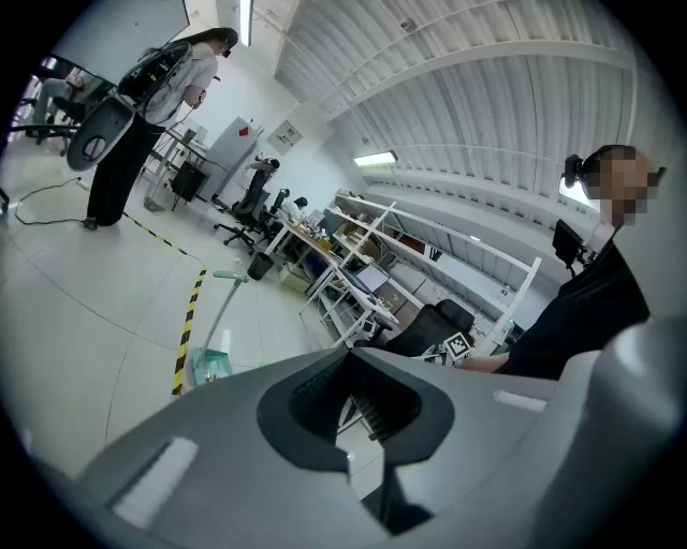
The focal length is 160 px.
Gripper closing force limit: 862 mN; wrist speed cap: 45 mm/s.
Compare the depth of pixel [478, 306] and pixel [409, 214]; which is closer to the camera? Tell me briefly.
pixel [478, 306]
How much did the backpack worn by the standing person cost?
I can't tell what the backpack cost from a photo.
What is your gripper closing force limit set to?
My gripper closing force limit is set to 862 mN.
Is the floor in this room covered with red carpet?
No, the floor is smooth and pale.
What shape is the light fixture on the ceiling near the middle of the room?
A long, thin rectangle
